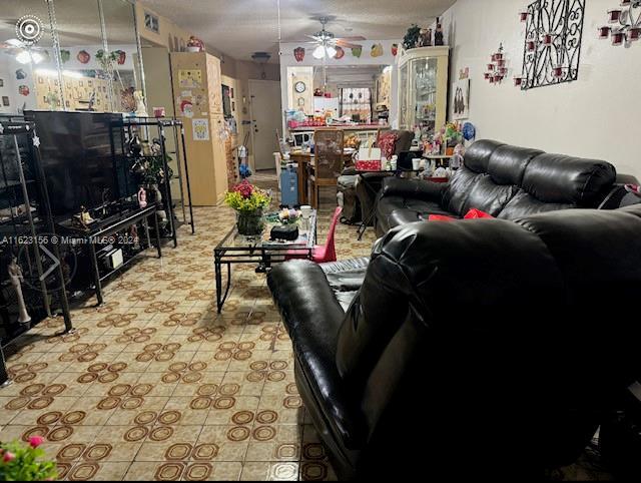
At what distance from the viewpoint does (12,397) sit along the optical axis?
2.07m

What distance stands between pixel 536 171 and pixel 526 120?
949mm

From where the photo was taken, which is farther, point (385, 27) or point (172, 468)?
point (385, 27)

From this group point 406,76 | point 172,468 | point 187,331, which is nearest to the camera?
point 172,468

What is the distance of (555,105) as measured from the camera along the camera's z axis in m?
2.97

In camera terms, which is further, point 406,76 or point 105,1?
point 406,76

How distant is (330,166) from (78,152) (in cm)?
295

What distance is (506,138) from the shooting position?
3871 millimetres

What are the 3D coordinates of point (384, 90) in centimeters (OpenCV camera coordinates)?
(135, -321, 921)

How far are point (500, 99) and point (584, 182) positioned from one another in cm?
205

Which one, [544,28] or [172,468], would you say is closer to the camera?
[172,468]

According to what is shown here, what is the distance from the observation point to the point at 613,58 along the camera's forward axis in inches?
92.1

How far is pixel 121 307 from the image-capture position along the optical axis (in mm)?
3062

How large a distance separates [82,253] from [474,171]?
3.23m

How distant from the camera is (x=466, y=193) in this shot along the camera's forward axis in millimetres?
3680

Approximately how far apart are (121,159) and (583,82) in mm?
3690

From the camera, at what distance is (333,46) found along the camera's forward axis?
757 cm

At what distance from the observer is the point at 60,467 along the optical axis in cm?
162

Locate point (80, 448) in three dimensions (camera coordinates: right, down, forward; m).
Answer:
(-0.95, 0.82, 1.72)

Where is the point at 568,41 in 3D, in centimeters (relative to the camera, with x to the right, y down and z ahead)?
(159, -128, 278)

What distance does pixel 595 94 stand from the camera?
251 centimetres

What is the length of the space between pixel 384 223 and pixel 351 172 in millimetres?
1679

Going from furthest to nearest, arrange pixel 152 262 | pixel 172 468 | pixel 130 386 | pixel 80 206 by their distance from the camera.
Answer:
1. pixel 152 262
2. pixel 80 206
3. pixel 130 386
4. pixel 172 468
